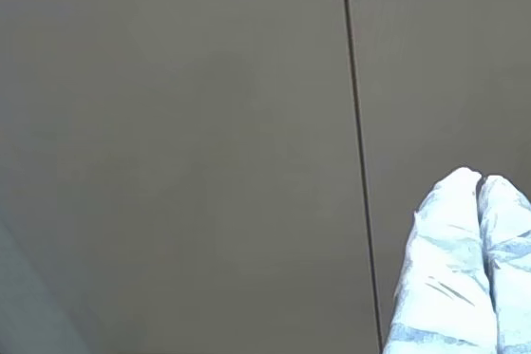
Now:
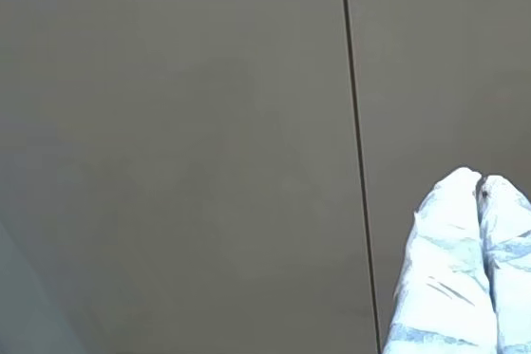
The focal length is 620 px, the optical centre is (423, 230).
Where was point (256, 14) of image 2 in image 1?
[255, 14]
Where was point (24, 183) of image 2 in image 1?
[24, 183]
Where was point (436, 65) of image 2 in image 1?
[437, 64]
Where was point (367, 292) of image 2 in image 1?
[368, 292]
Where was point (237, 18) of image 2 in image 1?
[237, 17]
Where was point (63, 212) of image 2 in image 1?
[63, 212]
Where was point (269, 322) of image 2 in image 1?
[270, 321]
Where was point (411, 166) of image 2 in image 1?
[413, 166]
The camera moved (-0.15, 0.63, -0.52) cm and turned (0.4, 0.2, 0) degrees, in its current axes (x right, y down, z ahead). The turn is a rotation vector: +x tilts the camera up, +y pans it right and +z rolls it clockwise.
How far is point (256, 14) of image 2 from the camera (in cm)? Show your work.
Same point in image 1: (255, 14)
Lens distortion: small
Without the rotation = (255, 14) rotated by (-0.4, -0.2, 0) degrees = (253, 19)
Disparity in y = 19 - 14 = 5 px, too small to triangulate
Depth: about 74.3 cm
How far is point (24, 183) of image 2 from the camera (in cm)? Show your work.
Same point in image 1: (24, 183)
Lens distortion: small
Without the rotation = (24, 183) rotated by (-0.4, -0.2, 0) degrees = (21, 187)
Disparity in y = 187 - 183 = 4 px, too small to triangulate
Depth: about 95.9 cm
